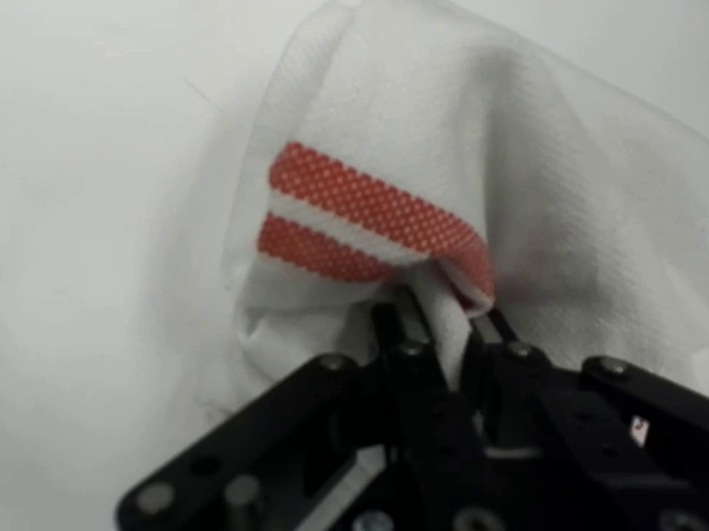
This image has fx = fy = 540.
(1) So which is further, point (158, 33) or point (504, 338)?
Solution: Point (158, 33).
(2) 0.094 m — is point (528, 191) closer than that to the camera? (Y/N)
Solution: N.
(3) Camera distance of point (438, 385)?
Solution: About 0.113 m.
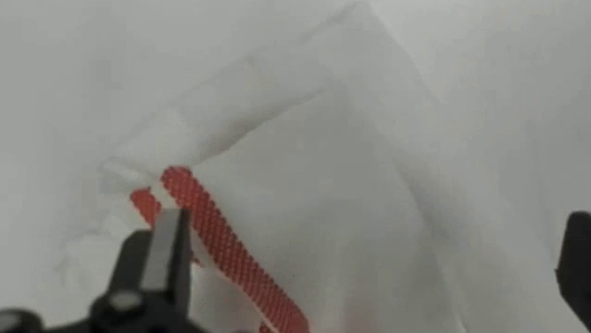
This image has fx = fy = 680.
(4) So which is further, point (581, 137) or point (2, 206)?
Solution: Point (2, 206).
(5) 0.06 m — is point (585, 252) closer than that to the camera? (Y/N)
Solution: N.
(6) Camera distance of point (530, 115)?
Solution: About 0.235 m.
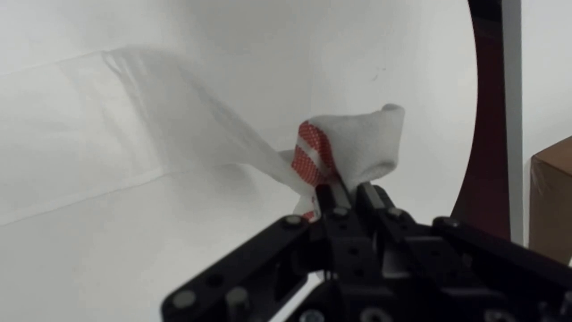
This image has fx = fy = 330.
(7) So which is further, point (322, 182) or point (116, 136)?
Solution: Point (116, 136).
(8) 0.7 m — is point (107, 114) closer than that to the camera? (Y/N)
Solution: Y.
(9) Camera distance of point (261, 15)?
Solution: About 0.323 m.
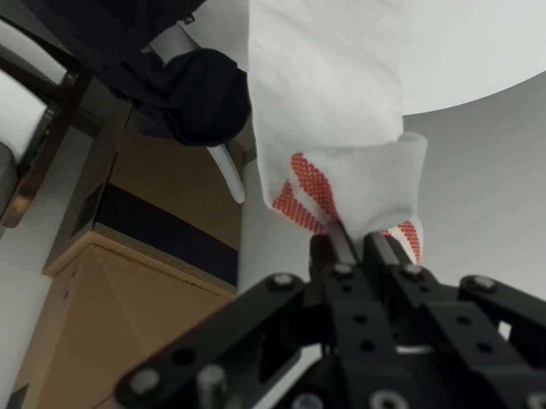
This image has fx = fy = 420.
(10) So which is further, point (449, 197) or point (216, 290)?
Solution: Point (216, 290).
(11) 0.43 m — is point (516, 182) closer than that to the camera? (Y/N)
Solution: N.
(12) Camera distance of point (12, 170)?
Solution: About 1.259 m.
